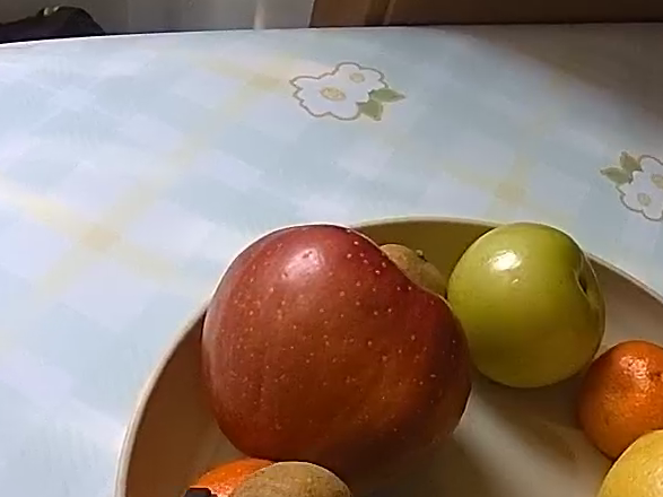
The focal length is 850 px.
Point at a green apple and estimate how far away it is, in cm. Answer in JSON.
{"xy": [528, 303], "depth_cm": 22.5}
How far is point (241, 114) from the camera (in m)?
0.321
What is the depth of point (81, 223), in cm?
27.4
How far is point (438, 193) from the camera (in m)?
0.309
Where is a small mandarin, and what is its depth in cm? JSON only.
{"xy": [636, 399], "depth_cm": 22.4}
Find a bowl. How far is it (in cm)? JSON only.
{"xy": [162, 406], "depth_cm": 20.7}
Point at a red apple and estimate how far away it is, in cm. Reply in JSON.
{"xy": [331, 352], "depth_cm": 18.7}
